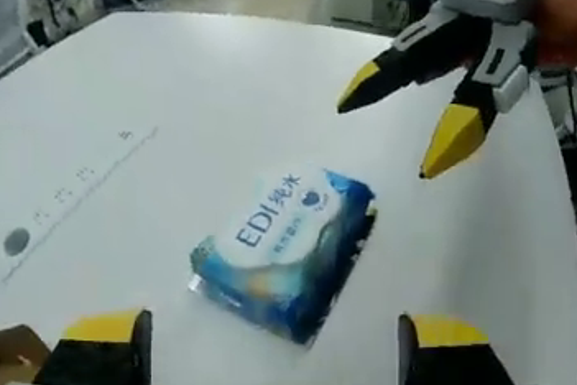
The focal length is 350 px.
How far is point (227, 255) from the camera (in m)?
0.25
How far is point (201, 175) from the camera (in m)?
0.40
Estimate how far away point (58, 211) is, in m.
0.36
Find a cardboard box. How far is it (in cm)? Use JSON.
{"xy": [5, 356], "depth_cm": 19.5}
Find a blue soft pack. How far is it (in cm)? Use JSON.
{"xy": [275, 265], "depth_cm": 23.8}
